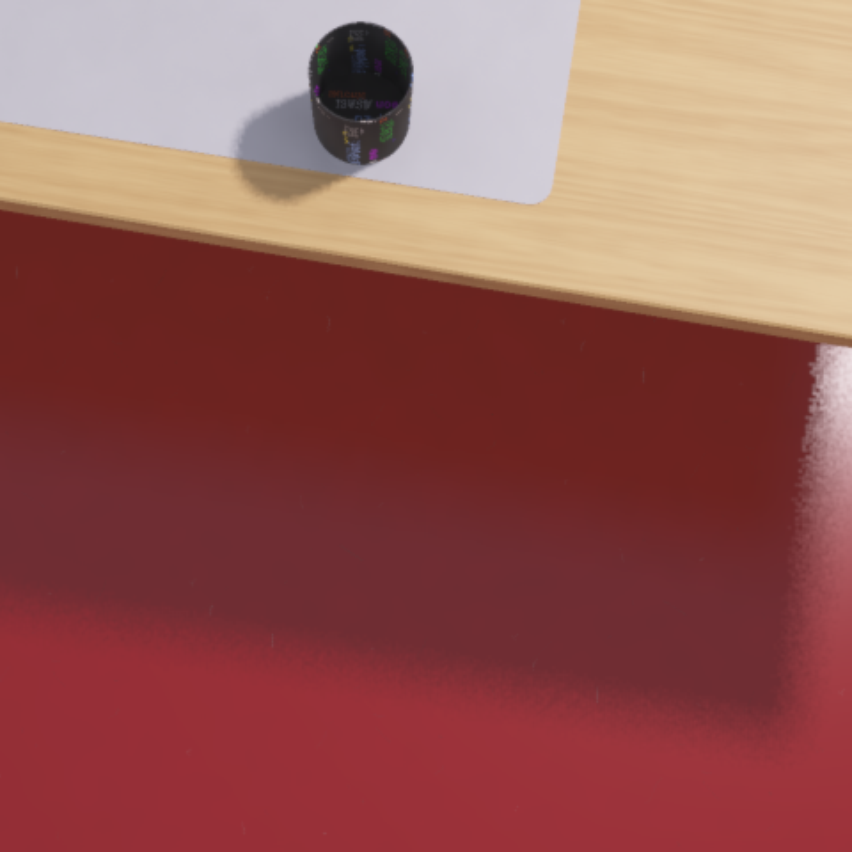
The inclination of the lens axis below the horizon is 81°.
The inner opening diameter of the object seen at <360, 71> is 0.07 meters.
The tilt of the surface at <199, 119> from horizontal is 0°.
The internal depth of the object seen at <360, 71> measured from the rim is 0.08 meters.
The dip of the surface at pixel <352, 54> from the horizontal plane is 90°.
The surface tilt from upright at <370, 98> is 90°.
